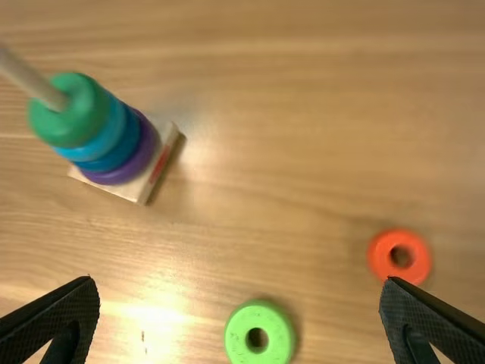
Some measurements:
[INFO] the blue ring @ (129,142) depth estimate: 24.4 cm
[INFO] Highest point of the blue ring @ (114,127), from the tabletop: 7.8 cm
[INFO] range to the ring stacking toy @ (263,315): 21.9 cm
